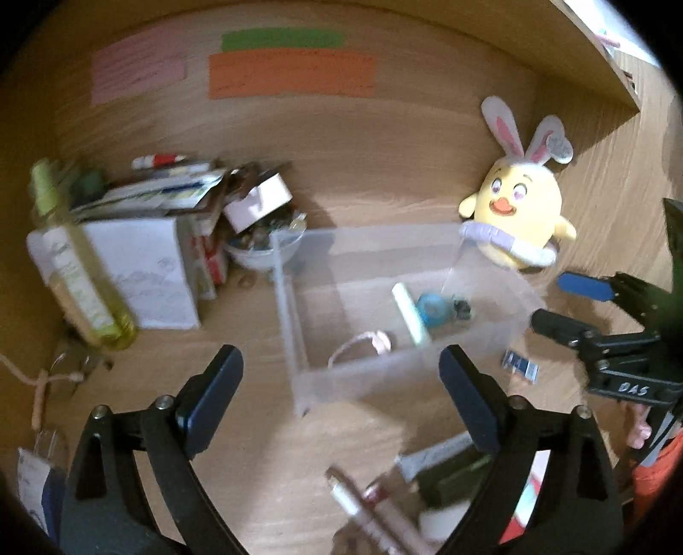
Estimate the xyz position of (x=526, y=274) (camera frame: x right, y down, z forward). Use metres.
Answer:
(0.323, -0.004, 0.376)

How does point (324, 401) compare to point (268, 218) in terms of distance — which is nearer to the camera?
point (324, 401)

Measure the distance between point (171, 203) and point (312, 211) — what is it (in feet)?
0.712

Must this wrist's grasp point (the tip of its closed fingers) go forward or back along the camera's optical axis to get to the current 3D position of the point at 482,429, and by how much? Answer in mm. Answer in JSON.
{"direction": "back", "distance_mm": 66}

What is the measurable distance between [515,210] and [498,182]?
0.181 ft

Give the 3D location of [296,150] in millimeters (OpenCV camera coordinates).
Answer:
(-58, -165, 312)

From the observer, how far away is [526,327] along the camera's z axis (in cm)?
23.1

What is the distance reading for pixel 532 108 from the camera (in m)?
0.310

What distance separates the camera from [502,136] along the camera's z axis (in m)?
0.321

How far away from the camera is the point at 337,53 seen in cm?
23.4

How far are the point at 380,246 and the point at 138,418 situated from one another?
0.932ft

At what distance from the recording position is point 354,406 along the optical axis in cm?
21.0

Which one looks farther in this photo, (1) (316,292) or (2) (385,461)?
(1) (316,292)

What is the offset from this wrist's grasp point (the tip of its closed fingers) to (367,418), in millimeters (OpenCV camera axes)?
(23, 87, 72)

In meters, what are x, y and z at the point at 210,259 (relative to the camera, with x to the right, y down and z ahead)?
(-0.144, -0.019, 0.263)

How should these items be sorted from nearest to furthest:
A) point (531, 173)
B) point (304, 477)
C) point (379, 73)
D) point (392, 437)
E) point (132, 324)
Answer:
point (304, 477) < point (392, 437) < point (132, 324) < point (379, 73) < point (531, 173)

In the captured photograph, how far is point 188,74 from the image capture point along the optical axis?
20.2cm

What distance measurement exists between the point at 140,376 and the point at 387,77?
17.94 inches

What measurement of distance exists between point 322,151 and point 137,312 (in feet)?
1.005

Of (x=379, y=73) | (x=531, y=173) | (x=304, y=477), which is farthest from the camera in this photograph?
(x=531, y=173)

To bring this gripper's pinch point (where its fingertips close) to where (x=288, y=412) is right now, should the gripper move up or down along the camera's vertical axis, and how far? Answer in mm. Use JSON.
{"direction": "down", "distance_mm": 81}

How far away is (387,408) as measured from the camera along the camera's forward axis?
21.0cm

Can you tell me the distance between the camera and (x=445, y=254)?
0.345 metres

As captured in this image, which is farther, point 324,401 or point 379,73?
point 379,73

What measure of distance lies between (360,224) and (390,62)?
25.3 cm

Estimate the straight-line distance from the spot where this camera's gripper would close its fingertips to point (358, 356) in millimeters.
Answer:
127

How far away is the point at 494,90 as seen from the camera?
0.946 ft
